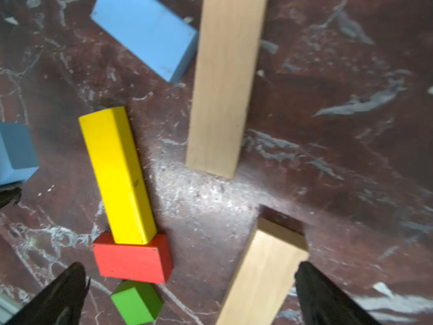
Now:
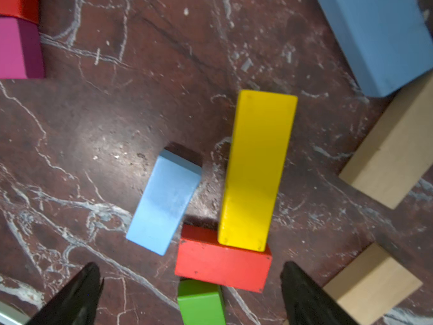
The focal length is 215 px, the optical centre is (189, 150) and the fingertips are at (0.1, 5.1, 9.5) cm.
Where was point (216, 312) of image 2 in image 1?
[141, 307]
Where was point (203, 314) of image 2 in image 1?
[133, 309]
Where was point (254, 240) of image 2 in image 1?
[136, 236]
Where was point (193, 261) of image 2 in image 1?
[107, 261]
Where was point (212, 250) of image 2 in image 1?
[113, 249]
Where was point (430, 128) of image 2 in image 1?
[221, 91]
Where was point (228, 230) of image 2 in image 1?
[116, 230]
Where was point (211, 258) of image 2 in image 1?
[116, 256]
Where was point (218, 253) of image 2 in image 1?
[118, 251]
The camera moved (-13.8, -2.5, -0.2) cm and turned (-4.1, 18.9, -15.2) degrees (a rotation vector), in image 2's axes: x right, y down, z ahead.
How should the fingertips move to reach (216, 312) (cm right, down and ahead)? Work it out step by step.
Same point in image 1: (141, 307)
Lens distortion: small
With the camera's turn undone = (141, 307) rotated by (4.1, -18.9, 15.2) degrees = (17, 279)
Disparity in x = 17 - 216 = -199 px
Pixels from centre = 17 - 189 = -172 px
Depth = (focal length * move right - pixels from centre * move ahead) / disparity = (215 * (-13.8) - (-172) * (-0.2)) / (-199) = (-2967 - 34.4) / (-199) = -3001.4 / (-199) = 15.1 cm
Right of the camera ~ 1.9 cm
Down from the camera ~ 10.7 cm
From the fingertips = (right, down, depth) - fingertips = (1.9, 10.7, 15.1) - (0.1, 5.1, 9.5) = (1.8, 5.6, 5.6) cm
Between the fingers? no
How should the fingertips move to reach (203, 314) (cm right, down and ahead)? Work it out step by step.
Same point in image 1: (133, 309)
Lens distortion: small
With the camera's turn undone = (133, 309) rotated by (4.1, -18.9, 15.2) degrees = (6, 281)
Disparity in x = 6 - 203 = -197 px
Pixels from centre = 6 - 189 = -183 px
Depth = (focal length * move right - pixels from centre * move ahead) / disparity = (215 * (-13.8) - (-183) * (-0.2)) / (-197) = (-2967 - 36.6) / (-197) = -3003.6 / (-197) = 15.2 cm
Right of the camera ~ 1.0 cm
Down from the camera ~ 10.8 cm
From the fingertips = (right, down, depth) - fingertips = (1.0, 10.8, 15.2) - (0.1, 5.1, 9.5) = (0.9, 5.7, 5.7) cm
Between the fingers? no
